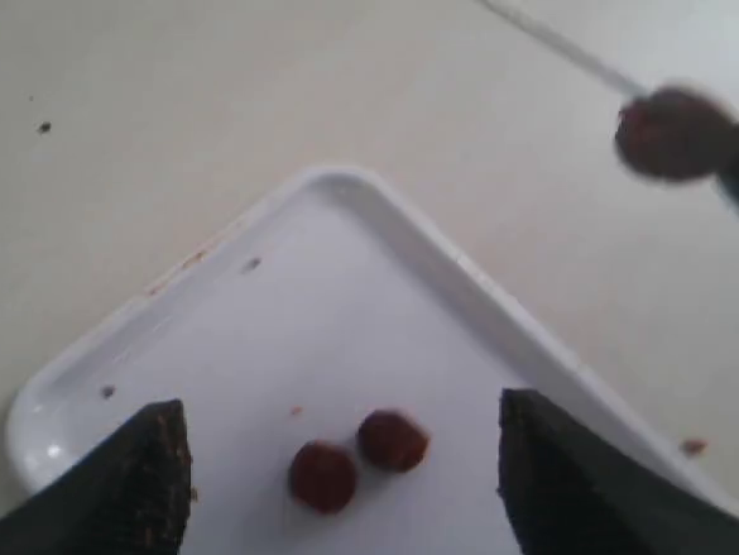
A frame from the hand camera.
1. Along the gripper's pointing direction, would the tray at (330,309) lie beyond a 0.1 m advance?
Yes
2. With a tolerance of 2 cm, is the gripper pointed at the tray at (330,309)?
No
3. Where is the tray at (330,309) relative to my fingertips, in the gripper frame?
Left: 0.002 m, down: 0.038 m and forward: 0.150 m
